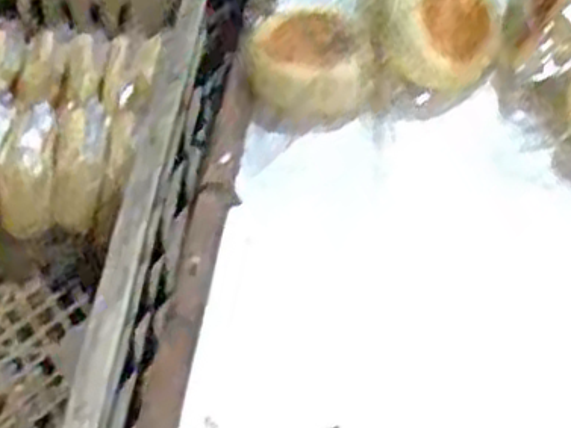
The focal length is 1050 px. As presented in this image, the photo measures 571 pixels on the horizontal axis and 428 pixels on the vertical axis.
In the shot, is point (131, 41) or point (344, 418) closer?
point (344, 418)

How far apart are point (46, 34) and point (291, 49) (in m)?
0.272

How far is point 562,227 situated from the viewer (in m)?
0.608

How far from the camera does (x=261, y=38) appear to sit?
0.665 m

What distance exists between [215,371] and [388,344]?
3.65 inches

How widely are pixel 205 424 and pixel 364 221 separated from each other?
0.158m

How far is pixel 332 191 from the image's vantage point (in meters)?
0.607

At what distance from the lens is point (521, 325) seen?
561 mm

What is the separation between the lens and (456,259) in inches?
23.15

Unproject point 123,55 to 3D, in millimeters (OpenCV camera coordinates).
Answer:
(-121, -119, 791)

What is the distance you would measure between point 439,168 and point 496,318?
109mm

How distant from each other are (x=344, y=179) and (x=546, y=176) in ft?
0.400

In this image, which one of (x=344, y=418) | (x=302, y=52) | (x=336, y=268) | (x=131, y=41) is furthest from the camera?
(x=131, y=41)

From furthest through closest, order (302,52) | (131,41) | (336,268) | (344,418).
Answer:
1. (131,41)
2. (302,52)
3. (336,268)
4. (344,418)

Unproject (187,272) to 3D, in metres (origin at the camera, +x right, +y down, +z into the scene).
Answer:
(-0.053, 0.032, 0.563)

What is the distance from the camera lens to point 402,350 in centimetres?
54.6

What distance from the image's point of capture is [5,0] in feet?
2.785

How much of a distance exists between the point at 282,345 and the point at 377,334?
0.052 metres

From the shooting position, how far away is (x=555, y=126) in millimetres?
634

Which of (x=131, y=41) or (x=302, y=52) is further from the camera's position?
(x=131, y=41)

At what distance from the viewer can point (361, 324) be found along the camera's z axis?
551 millimetres

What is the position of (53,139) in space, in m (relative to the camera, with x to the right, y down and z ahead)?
(-0.165, -0.053, 0.754)

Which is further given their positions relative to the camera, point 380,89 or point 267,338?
point 380,89
